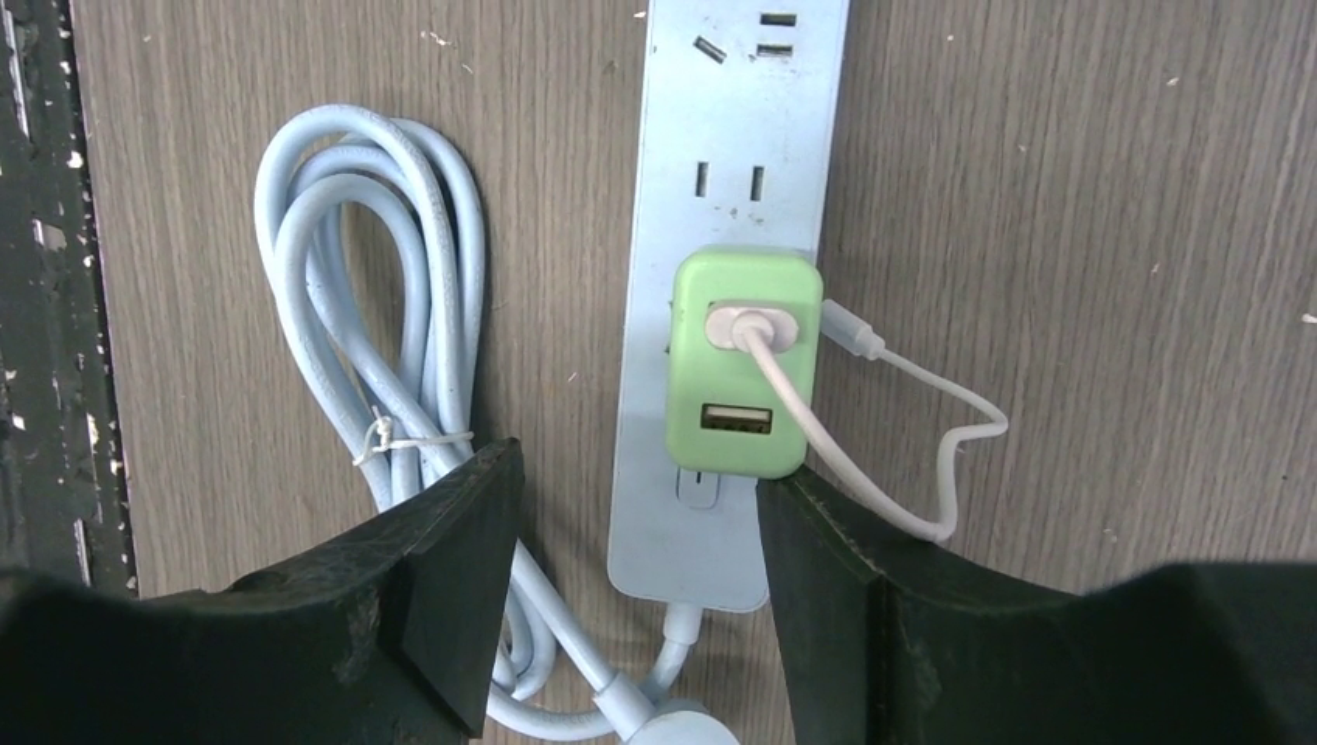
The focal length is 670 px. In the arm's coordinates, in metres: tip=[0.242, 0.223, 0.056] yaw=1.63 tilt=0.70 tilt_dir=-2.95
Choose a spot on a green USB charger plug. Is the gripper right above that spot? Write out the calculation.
Green USB charger plug: at (733, 430)
Where the gripper would land: (647, 437)
Error right in the image ≈ 0.021 m
Error up in the image ≈ 0.015 m
Image right, in the arm's axes = (cos(yaw), sin(yaw)) = (cos(1.63), sin(1.63)) = (-0.059, 0.998)
Image up, in the arm's axes = (-sin(yaw), cos(yaw)) = (-0.998, -0.059)
Move = error right × image right + error up × image up = 0.021 × (-0.059, 0.998) + 0.015 × (-0.998, -0.059) = (-0.016, 0.020) m
Target = tip + move = (0.242, 0.223) + (-0.016, 0.020) = (0.226, 0.243) m
Length of the move = √((-0.016)² + 0.020²) = 0.026 m
Lined up (within 0.02 m)? 0.026 ≥ 0.02, so no
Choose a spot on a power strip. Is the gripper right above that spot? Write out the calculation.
Power strip: at (743, 55)
Where the gripper would land: (647, 437)
Error right in the image ≈ 0.022 m
Error up in the image ≈ 0.089 m
Image right, in the arm's axes = (cos(yaw), sin(yaw)) = (cos(1.63), sin(1.63)) = (-0.059, 0.998)
Image up, in the arm's axes = (-sin(yaw), cos(yaw)) = (-0.998, -0.059)
Move = error right × image right + error up × image up = 0.022 × (-0.059, 0.998) + 0.089 × (-0.998, -0.059) = (-0.090, 0.017) m
Target = tip + move = (0.242, 0.223) + (-0.090, 0.017) = (0.152, 0.240) m
Length of the move = √((-0.090)² + 0.017²) = 0.092 m
Lined up (within 0.02 m)? 0.092 ≥ 0.02, so no
